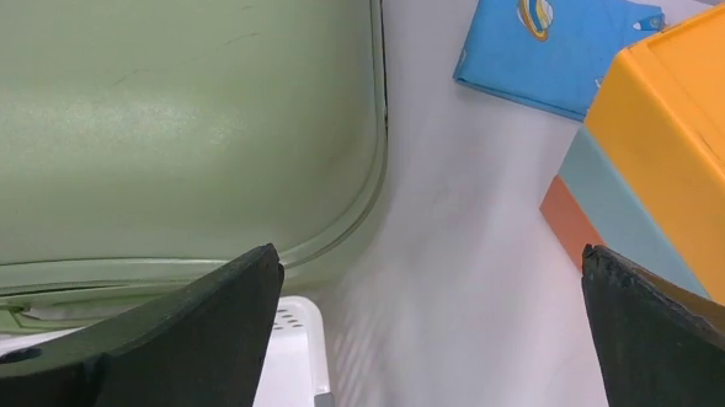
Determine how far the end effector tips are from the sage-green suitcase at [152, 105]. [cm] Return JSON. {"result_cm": 16.9}
